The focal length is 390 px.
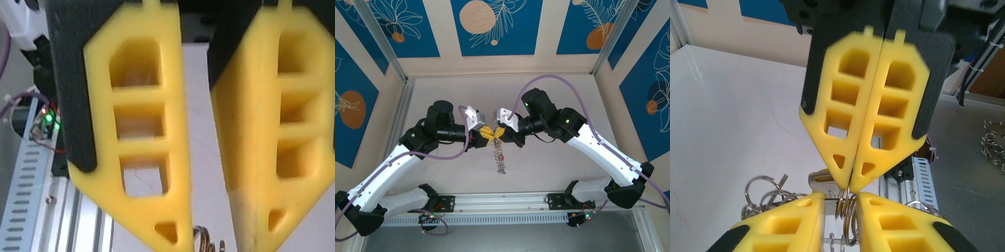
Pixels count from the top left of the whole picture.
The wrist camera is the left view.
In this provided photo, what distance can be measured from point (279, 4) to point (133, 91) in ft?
0.122

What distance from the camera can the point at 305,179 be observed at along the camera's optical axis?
0.297 feet

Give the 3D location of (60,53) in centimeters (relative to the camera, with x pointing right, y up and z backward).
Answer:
(-2.1, 1.4, -8.0)

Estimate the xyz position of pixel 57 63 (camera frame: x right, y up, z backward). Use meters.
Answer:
(-0.022, 0.012, -0.080)

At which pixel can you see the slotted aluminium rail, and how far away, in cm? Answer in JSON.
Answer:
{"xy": [27, 234], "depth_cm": 44.9}

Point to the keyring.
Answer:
[213,249]

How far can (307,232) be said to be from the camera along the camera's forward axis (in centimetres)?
41.0

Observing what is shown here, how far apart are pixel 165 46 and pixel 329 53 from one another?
0.038 meters

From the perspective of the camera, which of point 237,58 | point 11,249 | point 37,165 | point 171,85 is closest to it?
point 171,85

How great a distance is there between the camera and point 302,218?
0.302ft

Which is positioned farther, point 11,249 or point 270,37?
point 11,249

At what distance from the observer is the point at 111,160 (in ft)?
0.275

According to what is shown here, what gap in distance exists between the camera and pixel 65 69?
3.17 inches

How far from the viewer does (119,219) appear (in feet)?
0.283

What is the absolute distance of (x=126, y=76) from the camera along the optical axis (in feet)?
0.301

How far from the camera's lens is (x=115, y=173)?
0.277ft

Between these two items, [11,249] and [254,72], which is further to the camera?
[11,249]

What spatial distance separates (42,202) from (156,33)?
1.403ft
